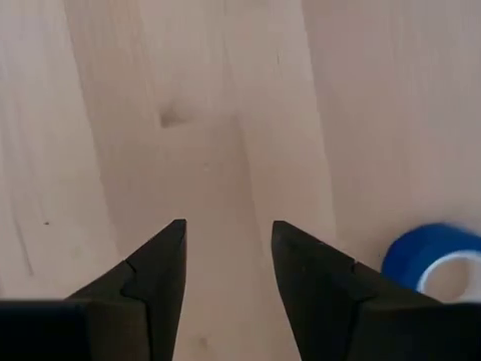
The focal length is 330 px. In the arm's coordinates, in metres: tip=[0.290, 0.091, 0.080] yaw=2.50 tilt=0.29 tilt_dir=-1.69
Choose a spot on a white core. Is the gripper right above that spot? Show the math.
White core: at (450, 267)
Spot straight below the gripper: (241, 194)
Error right in the image ≈ 0.123 m
Error up in the image ≈ -0.041 m
Image right, in the arm's axes = (cos(yaw), sin(yaw)) = (cos(2.50), sin(2.50)) = (-0.801, 0.598)
Image up, in the arm's axes = (-sin(yaw), cos(yaw)) = (-0.598, -0.801)
Move = error right × image right + error up × image up = 0.123 × (-0.801, 0.598) + (-0.041) × (-0.598, -0.801) = (-0.074, 0.106) m
Target = tip + move = (0.290, 0.091) + (-0.074, 0.106) = (0.216, 0.197) m
Distance to move = √((-0.074)² + 0.106²) = 0.129 m
Lined up (within 0.02 m)? 0.129 ≥ 0.02, so no
